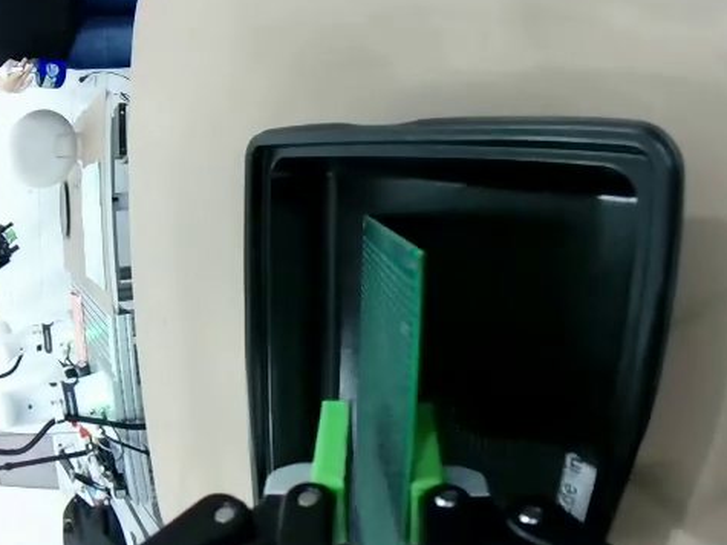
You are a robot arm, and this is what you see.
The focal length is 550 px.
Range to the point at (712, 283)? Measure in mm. 107mm.
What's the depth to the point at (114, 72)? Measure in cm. 271.1cm.
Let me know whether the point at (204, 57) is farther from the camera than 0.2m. Yes.
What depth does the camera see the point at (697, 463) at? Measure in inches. 4.3in.
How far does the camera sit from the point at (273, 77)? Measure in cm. 25.7cm.
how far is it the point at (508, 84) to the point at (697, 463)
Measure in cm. 11.4cm.
